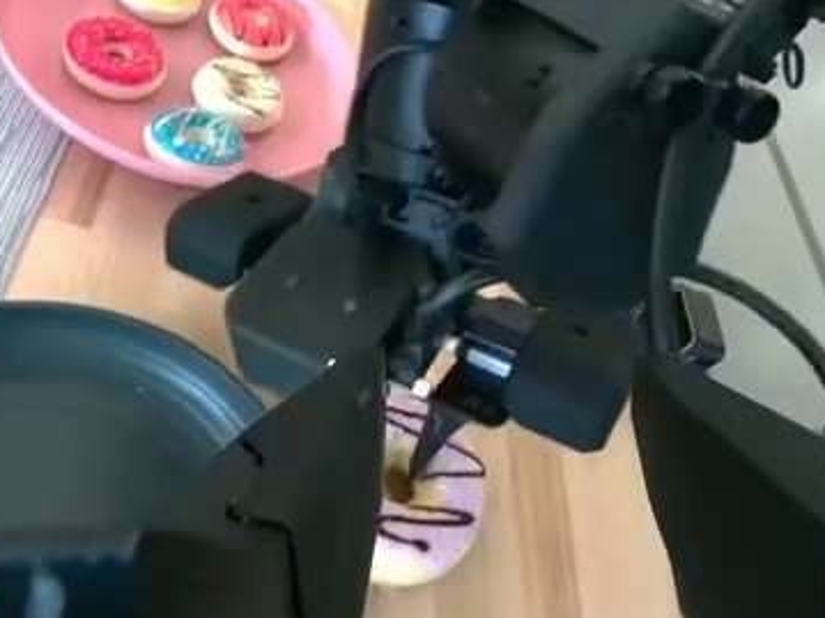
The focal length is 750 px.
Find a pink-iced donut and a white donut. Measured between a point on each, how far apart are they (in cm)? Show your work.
Pink-iced donut: pixel (111, 47), depth: about 38.4 cm
White donut: pixel (233, 86), depth: about 40.7 cm
Difference across the image: about 5.9 cm
Depth difference = 40.7 - 38.4 = 2.3 cm
Total distance = sqrt(difference across the image^2 + depth difference^2) = sqrt(5.9^2 + 2.3^2) = 6.3 cm
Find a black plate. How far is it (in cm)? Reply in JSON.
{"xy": [3, 416], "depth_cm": 27.6}
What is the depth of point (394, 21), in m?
0.22
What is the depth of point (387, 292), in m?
0.22
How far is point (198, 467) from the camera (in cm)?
30.0
